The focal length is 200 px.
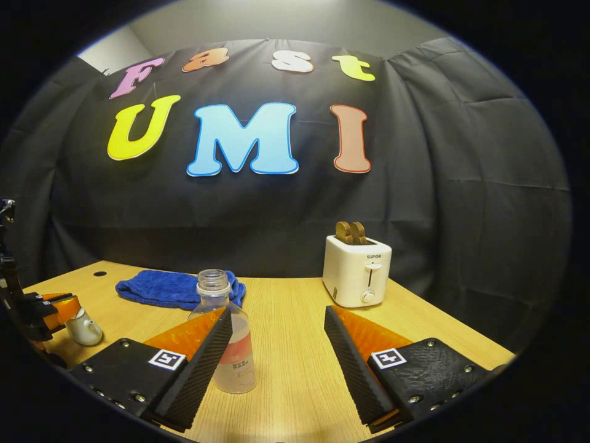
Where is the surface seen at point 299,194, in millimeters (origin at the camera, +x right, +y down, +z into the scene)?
(15, -94, 615)

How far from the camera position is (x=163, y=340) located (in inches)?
2.88

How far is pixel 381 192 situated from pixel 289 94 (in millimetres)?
532

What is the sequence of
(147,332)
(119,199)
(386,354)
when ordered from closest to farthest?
(386,354)
(147,332)
(119,199)

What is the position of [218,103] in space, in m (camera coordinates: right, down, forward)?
(-0.273, -0.511, 0.582)

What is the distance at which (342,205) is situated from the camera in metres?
0.63

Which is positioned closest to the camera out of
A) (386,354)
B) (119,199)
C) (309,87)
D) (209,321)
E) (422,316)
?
(386,354)

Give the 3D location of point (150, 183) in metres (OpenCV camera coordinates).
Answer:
(-0.505, -0.160, 0.554)

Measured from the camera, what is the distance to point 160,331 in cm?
25.8

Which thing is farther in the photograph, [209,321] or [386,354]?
[209,321]

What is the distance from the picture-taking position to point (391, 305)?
395 millimetres

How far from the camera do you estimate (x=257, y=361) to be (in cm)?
22.6

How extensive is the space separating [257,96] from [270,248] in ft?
2.06

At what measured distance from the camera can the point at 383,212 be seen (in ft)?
2.08

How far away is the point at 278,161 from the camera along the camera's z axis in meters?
0.60

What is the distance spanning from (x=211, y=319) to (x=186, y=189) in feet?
1.91

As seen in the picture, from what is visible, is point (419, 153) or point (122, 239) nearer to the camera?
point (122, 239)

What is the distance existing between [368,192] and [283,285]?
1.416 ft

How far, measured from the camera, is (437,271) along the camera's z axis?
589 millimetres

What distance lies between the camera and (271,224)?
2.007 ft

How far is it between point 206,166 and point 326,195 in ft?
1.32

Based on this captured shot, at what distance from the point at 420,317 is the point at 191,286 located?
1.768 feet

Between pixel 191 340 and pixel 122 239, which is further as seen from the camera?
pixel 122 239
